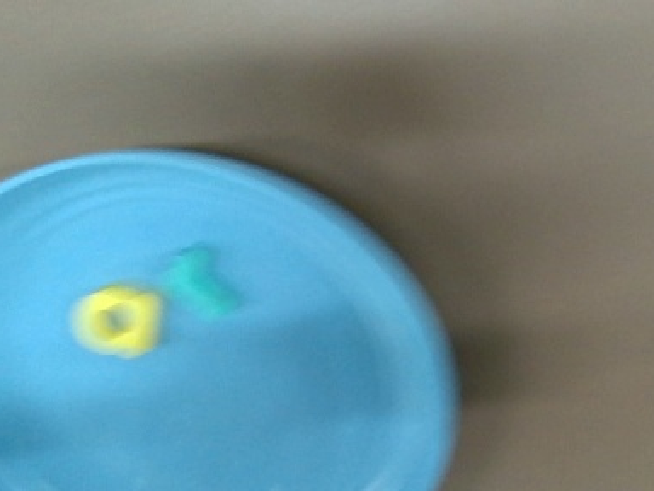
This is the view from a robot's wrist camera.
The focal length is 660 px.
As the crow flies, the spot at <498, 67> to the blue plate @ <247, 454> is 17.5 centimetres.
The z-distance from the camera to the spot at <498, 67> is 21.8 centimetres.
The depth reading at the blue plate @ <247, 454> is 26.7 centimetres.
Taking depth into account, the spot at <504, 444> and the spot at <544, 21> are 16.5 centimetres apart.
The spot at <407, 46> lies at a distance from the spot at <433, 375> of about 11.3 centimetres.
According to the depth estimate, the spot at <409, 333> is 23.2 centimetres from the camera.
